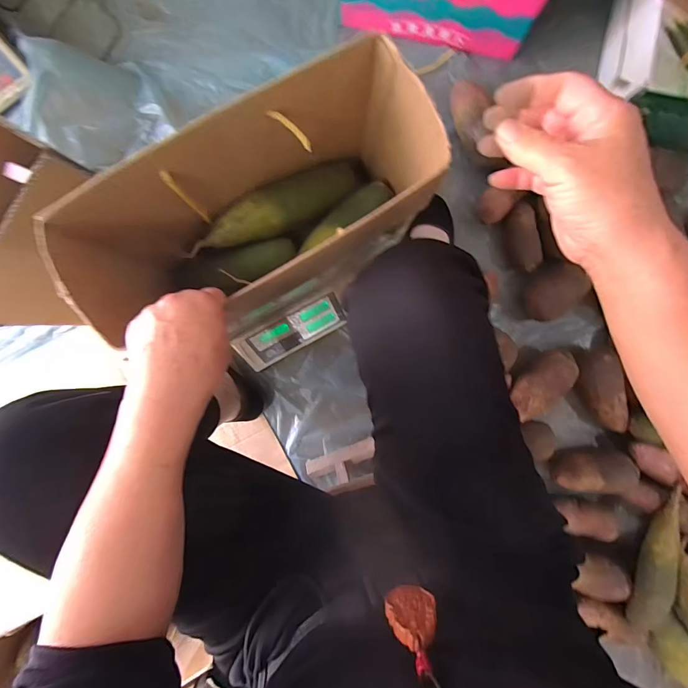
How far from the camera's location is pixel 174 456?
24.9 cm

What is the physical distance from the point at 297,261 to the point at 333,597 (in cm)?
29.5

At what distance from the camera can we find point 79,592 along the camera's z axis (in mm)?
218

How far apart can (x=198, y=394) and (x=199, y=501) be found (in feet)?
0.79

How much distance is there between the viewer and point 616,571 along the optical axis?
2.106 ft

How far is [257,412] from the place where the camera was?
650mm

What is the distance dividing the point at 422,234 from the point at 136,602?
0.62 metres

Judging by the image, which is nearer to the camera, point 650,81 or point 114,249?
point 114,249

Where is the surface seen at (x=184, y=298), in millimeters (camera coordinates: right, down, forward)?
(-122, -34, 265)

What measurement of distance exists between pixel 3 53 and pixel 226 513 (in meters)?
0.89

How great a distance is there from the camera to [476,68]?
67.3cm

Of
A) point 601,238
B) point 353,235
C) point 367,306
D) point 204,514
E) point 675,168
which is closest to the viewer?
point 601,238

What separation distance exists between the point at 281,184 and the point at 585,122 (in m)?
0.32

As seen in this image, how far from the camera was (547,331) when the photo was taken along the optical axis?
69.8cm

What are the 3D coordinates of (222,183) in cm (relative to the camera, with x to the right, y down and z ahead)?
(-13.3, -17.6, 38.0)

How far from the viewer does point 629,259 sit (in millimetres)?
207

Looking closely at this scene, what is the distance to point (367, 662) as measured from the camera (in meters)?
0.22

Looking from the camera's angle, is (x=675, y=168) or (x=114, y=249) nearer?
(x=114, y=249)

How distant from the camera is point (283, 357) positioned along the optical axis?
682mm

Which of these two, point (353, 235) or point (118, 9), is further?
point (118, 9)

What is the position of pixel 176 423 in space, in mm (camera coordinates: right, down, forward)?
(-118, 56, 245)

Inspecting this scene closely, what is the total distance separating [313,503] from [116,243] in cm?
43.1

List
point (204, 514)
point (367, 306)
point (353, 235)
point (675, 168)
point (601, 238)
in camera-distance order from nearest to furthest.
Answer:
point (601, 238) → point (367, 306) → point (353, 235) → point (204, 514) → point (675, 168)
